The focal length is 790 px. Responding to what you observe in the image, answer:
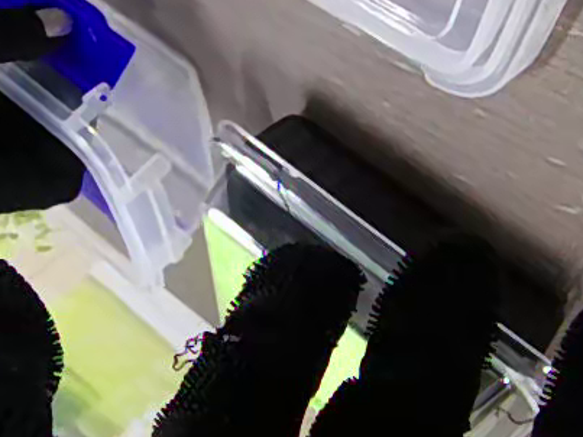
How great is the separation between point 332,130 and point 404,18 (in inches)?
3.96

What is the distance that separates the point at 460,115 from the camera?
0.245 metres

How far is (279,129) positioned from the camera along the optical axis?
1.006 feet

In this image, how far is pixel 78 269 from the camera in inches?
28.17

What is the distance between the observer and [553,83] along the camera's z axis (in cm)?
20.8

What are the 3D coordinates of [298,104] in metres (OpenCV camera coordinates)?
(0.003, -0.045, 0.312)

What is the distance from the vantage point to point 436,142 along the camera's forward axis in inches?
10.38

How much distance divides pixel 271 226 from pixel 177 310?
401mm

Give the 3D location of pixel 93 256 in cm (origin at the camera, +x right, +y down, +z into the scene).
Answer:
(-18.3, 3.5, 72.3)

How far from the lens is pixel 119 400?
0.617 metres

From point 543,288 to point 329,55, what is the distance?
10.9 cm

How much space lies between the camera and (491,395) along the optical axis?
0.260m

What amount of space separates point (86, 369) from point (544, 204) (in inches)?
18.84

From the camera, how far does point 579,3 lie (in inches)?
7.29

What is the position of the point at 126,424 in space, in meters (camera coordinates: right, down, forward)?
(-0.125, 0.156, 0.600)

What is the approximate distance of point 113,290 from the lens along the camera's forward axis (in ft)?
2.284
